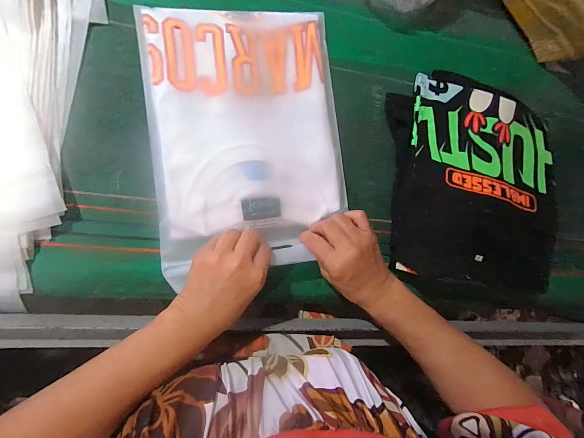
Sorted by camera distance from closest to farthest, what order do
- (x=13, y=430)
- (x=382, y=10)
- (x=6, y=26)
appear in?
(x=13, y=430), (x=6, y=26), (x=382, y=10)

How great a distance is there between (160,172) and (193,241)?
0.298ft

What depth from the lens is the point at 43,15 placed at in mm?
328

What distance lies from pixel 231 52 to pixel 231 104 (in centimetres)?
6.7

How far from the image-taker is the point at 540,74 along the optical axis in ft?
1.645

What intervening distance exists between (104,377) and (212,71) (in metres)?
0.351

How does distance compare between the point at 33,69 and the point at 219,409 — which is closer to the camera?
the point at 219,409

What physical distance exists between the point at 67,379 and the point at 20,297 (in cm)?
14.6

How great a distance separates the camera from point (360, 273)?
1.073ft

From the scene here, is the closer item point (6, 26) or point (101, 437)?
point (101, 437)

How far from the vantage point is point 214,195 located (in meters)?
0.350

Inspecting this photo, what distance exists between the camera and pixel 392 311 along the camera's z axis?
13.33 inches

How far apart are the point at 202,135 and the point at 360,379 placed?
323mm

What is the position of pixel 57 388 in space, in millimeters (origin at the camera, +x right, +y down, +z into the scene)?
(-200, 144, 242)

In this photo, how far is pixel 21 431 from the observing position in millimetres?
225

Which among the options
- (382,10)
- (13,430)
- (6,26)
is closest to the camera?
(13,430)

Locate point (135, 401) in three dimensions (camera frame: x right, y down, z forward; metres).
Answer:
(-0.143, 0.166, 0.259)

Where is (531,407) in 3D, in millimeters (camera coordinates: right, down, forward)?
(237, 186, 281)

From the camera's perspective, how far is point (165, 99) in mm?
345

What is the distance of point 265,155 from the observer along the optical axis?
0.360m

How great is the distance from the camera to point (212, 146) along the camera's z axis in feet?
1.148

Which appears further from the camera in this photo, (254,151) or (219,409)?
(254,151)

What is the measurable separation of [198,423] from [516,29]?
716mm
